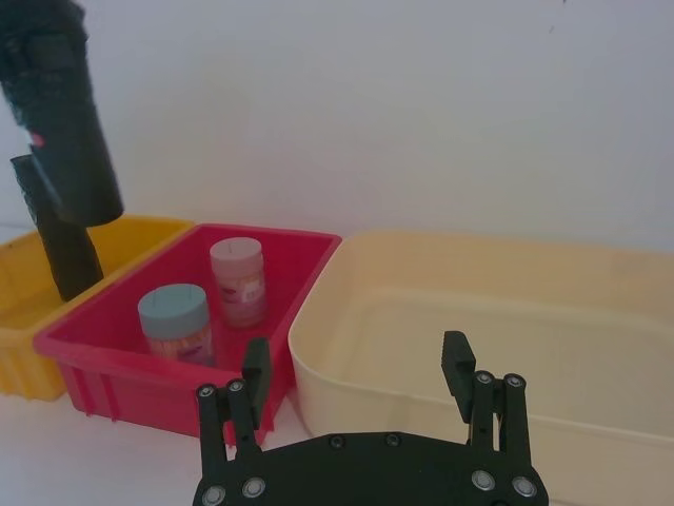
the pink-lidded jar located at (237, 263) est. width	4.2 cm
